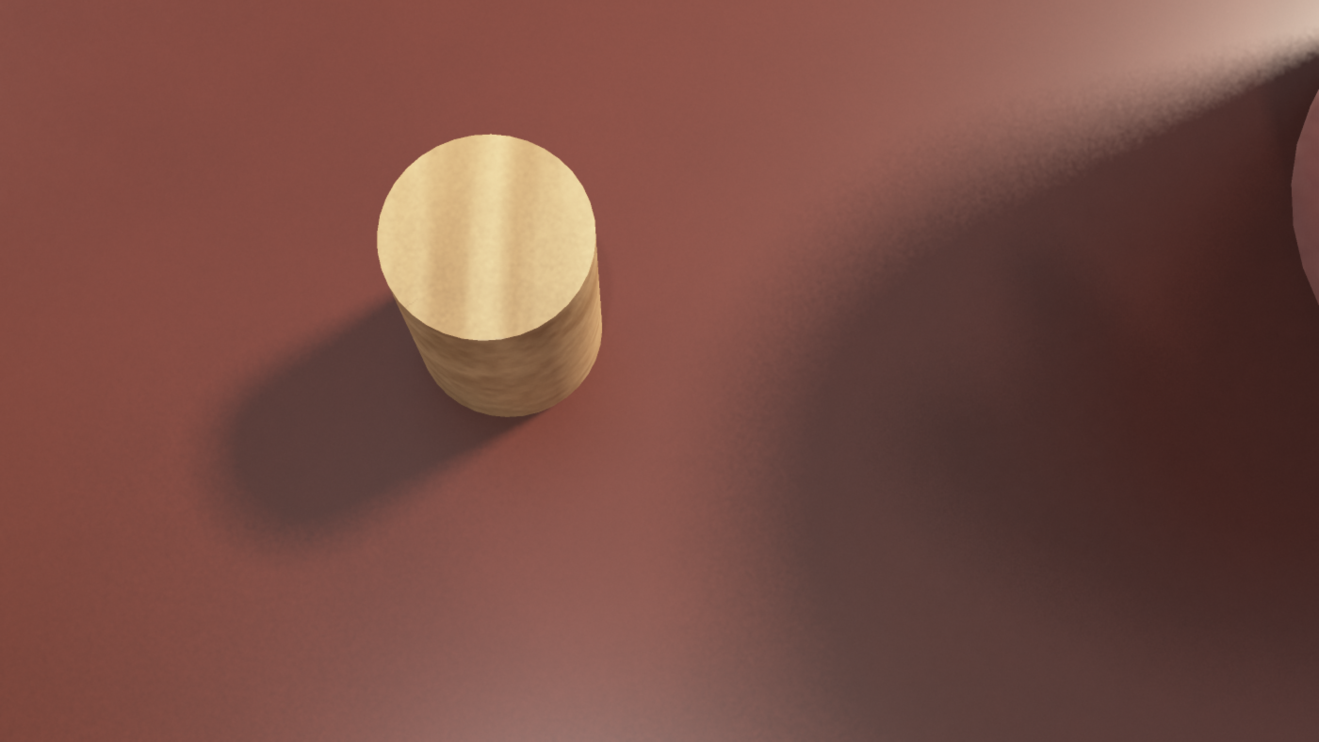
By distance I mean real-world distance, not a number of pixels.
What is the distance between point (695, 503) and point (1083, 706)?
60mm

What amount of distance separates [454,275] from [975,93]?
0.094 meters

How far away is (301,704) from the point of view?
0.737 feet

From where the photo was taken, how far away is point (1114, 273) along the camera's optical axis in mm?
243

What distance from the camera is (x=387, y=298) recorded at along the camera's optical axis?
240 mm

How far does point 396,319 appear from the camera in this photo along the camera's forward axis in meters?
0.239

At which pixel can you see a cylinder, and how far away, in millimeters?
(495, 272), 200 millimeters

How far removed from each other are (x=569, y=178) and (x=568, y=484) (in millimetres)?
50

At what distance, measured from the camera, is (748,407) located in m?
0.237

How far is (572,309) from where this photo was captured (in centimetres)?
20.3

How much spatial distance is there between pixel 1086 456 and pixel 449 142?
0.101 metres

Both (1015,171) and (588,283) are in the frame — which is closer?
(588,283)

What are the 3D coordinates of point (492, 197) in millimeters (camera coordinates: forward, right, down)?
(202, -21, -21)

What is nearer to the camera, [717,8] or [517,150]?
[517,150]

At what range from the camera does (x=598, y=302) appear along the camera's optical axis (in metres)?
0.223

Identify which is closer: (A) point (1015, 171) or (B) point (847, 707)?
(B) point (847, 707)

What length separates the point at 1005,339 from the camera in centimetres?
24.0

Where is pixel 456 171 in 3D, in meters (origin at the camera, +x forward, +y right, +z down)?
(0.203, -0.025, -0.025)
